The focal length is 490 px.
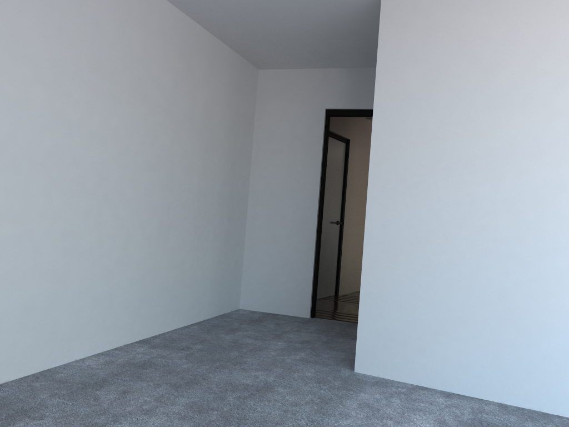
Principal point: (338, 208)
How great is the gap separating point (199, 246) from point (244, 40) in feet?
6.06

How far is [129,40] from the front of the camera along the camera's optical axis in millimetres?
3262

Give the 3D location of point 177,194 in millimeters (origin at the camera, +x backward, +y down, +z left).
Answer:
(-3884, -114, 1277)

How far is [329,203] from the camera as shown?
20.4ft

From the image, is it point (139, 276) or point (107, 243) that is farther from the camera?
point (139, 276)

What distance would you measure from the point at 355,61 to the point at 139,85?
6.82 ft

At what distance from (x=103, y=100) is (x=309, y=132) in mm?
2213

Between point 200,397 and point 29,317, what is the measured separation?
3.44 feet

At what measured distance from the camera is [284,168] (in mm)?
4988

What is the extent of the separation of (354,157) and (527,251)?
13.6 feet

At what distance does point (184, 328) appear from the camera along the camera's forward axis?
4.00 meters

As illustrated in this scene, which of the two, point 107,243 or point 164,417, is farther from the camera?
point 107,243

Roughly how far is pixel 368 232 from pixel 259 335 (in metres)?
1.44

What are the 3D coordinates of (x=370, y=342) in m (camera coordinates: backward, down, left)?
(-3.14, 0.86, -0.21)

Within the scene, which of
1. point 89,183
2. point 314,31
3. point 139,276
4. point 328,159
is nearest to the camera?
point 89,183

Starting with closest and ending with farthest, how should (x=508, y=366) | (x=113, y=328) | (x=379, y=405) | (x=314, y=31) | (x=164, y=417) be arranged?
(x=164, y=417) < (x=379, y=405) < (x=508, y=366) < (x=113, y=328) < (x=314, y=31)

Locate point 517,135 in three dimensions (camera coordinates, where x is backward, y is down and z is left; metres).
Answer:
(-2.84, -0.43, -1.04)

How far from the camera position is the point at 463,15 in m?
3.02

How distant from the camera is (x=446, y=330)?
9.66 feet

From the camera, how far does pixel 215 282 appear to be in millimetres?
4548

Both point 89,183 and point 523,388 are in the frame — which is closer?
point 523,388

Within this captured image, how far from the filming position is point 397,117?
3159mm

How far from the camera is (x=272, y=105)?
5.06 meters
